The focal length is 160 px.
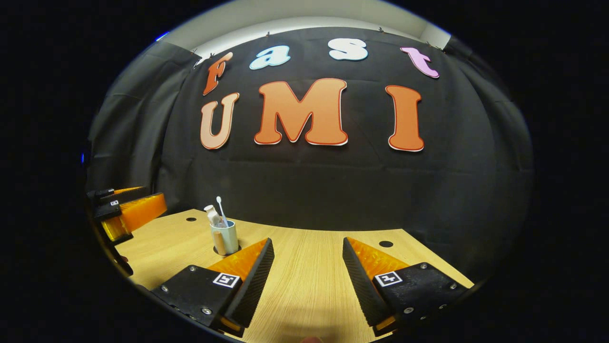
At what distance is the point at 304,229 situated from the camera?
0.588 m

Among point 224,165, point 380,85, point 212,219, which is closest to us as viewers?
point 212,219

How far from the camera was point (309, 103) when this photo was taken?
51.1 cm

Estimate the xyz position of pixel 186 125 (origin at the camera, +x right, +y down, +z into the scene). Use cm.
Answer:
(-70.8, -33.8, 63.9)

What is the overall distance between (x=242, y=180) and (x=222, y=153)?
179 mm

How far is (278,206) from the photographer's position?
1.941ft

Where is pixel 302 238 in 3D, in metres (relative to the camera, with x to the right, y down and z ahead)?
(-0.014, 0.251, 0.502)

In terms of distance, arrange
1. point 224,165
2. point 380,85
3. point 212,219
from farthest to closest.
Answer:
point 224,165
point 380,85
point 212,219

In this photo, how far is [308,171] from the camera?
1.811 ft

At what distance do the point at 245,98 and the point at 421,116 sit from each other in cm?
75.7

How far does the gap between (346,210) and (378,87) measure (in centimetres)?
57.0

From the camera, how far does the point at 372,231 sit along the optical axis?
1.780 feet

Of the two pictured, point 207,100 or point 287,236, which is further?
point 207,100

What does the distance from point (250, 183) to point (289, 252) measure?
353mm

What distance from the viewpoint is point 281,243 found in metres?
0.455

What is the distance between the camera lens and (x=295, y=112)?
52.4 centimetres

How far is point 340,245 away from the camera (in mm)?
449

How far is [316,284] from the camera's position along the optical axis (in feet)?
0.823

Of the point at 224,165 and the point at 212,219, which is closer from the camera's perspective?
the point at 212,219

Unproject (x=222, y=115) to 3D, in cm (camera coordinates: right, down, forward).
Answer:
(-40.3, -33.1, 59.2)

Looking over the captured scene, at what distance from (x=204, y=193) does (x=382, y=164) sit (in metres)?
0.826

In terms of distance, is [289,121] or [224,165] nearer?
[289,121]

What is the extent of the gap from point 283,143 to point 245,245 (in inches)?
16.72
